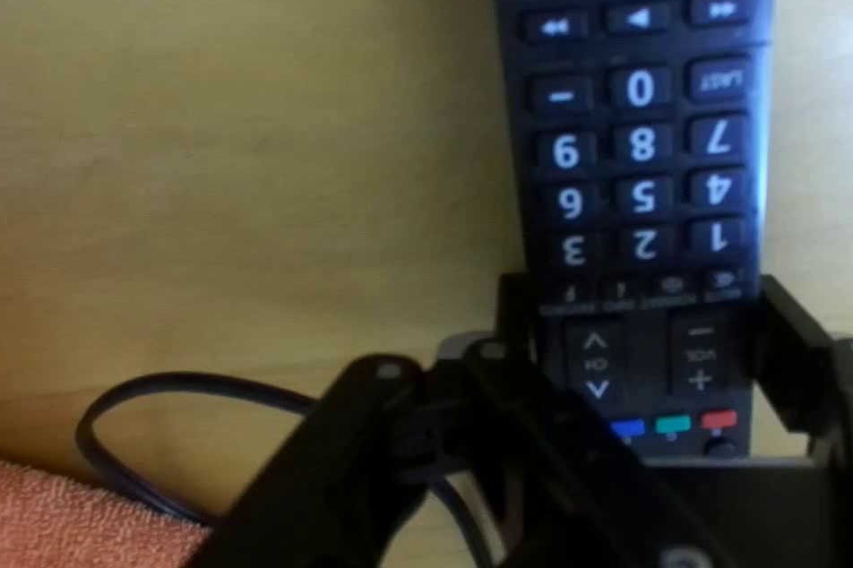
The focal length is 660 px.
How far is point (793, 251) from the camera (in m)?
0.179
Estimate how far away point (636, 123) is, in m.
0.131
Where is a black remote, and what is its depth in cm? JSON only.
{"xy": [634, 0], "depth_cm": 12.2}
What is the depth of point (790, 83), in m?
0.159
